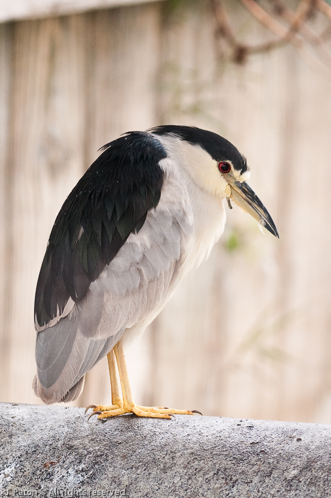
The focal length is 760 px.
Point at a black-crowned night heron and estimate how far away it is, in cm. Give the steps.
Position in the image: (131, 253)
Opposite edges: (43, 400), (203, 131)
Span in the image = sqrt((203 - 43)**2 + (400 - 131)**2) = 313 px
Real span ~ 37.0 cm
Depth = focal length * real span / span in the image = 760 * 37.0 / 313 = 89.8 cm
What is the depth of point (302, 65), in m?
1.167
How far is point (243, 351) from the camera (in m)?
1.200
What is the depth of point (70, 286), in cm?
88.2
